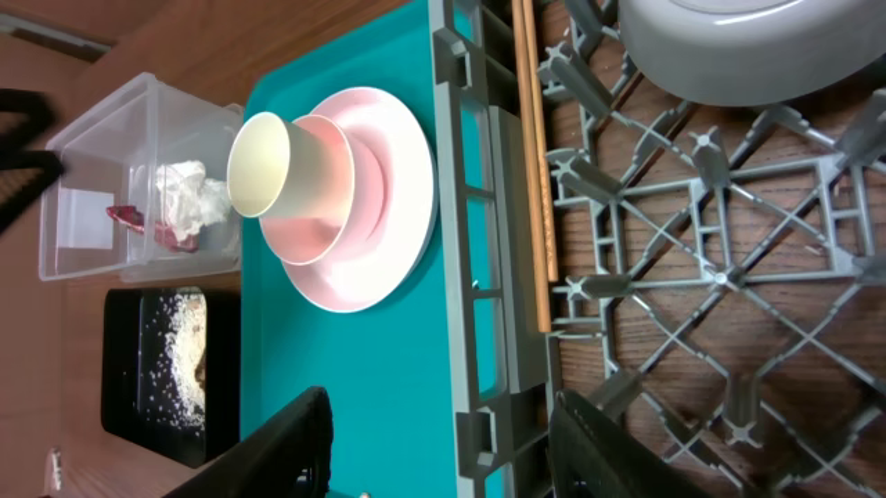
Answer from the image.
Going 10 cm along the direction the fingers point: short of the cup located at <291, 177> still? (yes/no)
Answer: Yes
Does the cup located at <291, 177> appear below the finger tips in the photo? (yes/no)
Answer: No.
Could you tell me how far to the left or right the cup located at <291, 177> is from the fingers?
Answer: I need to move sideways to line up with the cup located at <291, 177>, and the move is 10.2 cm left.
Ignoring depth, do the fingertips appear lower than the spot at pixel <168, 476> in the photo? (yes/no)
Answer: No.
